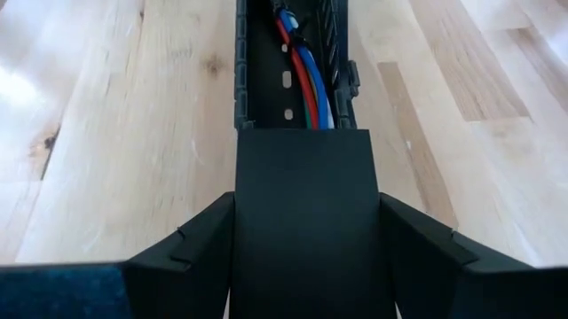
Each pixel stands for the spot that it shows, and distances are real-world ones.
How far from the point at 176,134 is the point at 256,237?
0.378 ft

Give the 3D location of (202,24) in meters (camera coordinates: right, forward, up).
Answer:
(-0.063, 0.229, 0.108)

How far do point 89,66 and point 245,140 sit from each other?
0.575 ft

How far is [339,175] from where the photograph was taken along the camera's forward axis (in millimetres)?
102

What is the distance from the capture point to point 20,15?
0.795 ft

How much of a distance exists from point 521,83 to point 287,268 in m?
0.210

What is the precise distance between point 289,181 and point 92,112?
0.162m

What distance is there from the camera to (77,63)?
21.3 centimetres

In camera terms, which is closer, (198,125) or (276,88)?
(276,88)

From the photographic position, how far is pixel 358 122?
0.605 ft

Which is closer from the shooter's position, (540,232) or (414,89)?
(540,232)

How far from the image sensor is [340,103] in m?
0.130

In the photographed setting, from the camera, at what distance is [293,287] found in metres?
0.086

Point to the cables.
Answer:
(303, 66)

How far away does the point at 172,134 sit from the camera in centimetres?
18.2

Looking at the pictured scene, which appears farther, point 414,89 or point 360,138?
point 414,89

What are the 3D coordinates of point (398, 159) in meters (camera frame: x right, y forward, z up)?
(0.069, 0.171, 0.000)

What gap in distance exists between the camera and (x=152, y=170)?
172 mm
